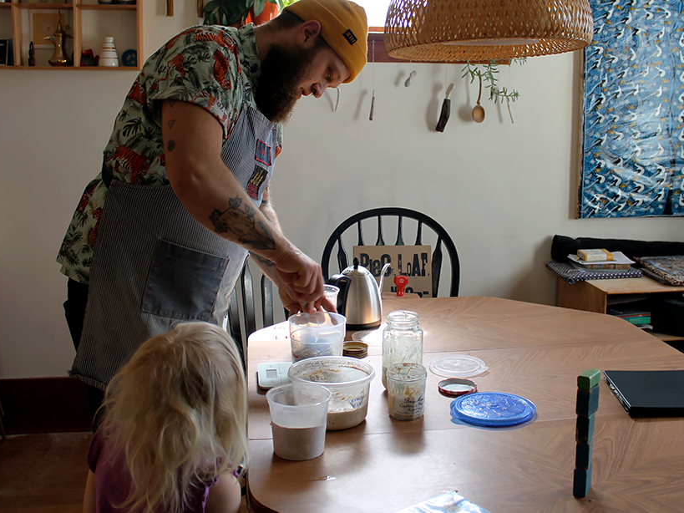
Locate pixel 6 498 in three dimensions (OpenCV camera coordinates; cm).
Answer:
(-127, 91, 223)

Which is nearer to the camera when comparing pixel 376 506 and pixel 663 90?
pixel 376 506

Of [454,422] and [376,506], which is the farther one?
[454,422]

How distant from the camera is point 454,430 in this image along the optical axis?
3.47 ft

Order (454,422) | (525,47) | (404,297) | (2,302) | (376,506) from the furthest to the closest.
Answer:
1. (2,302)
2. (404,297)
3. (525,47)
4. (454,422)
5. (376,506)

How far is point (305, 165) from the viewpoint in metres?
2.87

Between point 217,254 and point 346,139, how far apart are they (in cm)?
161

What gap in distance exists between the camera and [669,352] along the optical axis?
144cm

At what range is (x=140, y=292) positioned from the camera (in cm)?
130

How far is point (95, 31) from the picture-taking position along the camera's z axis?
2.65m

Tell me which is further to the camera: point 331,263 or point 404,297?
point 331,263

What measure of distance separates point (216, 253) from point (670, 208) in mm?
2560

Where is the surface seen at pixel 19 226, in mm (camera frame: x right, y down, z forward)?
(-1507, -139, 2758)

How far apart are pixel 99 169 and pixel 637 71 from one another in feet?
8.63

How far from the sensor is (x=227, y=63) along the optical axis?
4.04ft

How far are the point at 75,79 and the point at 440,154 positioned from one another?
1.74 m

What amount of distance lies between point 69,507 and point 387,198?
189 cm

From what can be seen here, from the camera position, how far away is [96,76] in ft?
8.79

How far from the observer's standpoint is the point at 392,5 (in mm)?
1450

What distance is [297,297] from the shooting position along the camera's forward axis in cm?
143

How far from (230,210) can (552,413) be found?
741 mm

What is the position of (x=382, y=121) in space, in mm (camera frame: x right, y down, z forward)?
(200, -659, 2865)

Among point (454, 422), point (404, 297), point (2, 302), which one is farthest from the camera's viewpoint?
point (2, 302)
